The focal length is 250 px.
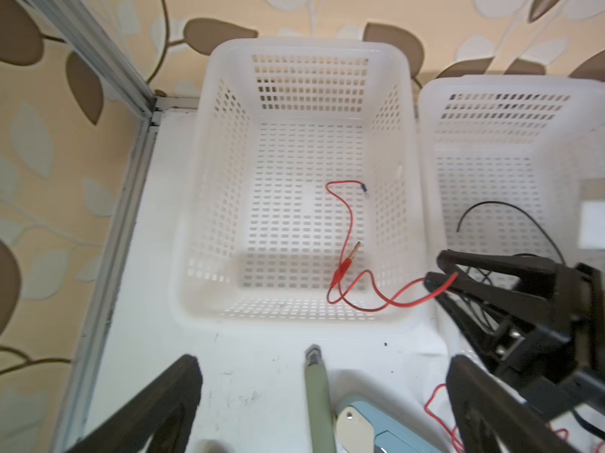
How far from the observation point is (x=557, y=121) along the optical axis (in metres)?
0.333

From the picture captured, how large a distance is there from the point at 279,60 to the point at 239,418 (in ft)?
1.460

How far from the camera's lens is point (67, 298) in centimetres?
38.8

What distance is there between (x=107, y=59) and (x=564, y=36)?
0.649 metres

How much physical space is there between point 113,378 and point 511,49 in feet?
2.234

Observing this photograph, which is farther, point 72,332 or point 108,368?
point 72,332

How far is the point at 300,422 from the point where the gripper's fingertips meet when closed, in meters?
0.283

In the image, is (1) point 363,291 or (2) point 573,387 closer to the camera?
(2) point 573,387

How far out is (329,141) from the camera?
1.343 ft

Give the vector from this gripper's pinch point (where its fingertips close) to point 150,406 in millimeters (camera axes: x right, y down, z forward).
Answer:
(-49, -5, -20)

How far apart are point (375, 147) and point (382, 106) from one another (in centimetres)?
5.4

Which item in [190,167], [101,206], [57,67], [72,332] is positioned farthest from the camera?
[101,206]

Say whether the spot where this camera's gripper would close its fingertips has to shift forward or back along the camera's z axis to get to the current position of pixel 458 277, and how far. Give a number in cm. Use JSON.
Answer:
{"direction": "forward", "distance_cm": 9.0}

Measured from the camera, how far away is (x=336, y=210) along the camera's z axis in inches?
14.83

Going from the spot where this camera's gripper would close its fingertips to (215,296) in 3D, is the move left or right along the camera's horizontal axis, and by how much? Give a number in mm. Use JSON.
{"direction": "left", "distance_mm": 108}

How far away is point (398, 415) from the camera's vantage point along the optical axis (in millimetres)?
305

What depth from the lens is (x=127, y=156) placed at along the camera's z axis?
0.478m

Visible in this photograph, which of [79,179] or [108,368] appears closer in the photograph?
[108,368]

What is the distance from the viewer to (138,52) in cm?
41.2

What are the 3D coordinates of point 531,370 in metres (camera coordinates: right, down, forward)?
(0.143, 0.084, 0.145)

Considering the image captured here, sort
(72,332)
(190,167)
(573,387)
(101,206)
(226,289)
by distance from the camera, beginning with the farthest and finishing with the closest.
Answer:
(101,206) > (72,332) > (226,289) > (190,167) > (573,387)

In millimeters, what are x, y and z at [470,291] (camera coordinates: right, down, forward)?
(122, 44, 172)

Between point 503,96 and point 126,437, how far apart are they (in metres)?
0.452

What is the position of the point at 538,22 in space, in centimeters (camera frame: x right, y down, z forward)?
(30.6, -24.8, 30.0)

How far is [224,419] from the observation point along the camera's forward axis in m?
0.324

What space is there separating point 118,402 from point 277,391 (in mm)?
198

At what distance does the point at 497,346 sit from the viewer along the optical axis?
16.7 cm
